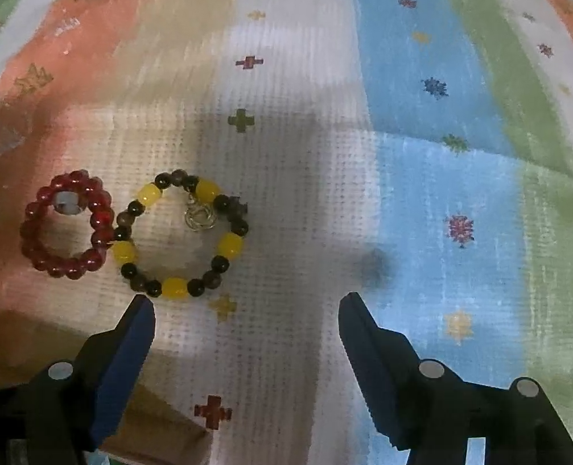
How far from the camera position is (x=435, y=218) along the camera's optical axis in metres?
0.201

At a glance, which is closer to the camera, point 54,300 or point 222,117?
point 54,300

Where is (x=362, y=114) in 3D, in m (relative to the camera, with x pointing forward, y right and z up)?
(0.220, 0.052, 0.077)

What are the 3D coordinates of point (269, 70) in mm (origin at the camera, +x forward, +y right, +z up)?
(230, -10, 114)

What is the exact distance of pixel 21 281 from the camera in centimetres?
17.4

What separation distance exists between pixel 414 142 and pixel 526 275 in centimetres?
11.9

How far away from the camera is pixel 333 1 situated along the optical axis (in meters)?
0.264

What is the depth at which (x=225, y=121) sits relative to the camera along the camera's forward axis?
0.702 feet

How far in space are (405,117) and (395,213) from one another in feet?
0.241

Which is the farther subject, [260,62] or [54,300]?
[260,62]

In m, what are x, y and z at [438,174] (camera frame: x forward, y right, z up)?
(0.209, 0.099, 0.036)

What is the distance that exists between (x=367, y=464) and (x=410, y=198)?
15.4 cm

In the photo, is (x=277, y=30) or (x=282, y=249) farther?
(x=277, y=30)

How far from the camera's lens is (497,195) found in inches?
8.27

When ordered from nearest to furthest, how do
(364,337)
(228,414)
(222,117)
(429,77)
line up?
(364,337), (228,414), (222,117), (429,77)

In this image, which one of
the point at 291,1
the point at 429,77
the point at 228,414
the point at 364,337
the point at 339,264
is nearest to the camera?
the point at 364,337

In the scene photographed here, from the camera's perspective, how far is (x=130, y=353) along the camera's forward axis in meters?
0.088

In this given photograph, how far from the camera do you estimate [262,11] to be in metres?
0.254

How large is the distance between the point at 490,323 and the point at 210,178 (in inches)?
7.63

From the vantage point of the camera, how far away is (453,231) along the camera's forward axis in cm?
20.0

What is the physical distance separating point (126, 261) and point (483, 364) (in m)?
0.220

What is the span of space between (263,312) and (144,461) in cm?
10.0

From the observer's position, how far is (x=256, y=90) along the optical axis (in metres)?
0.223
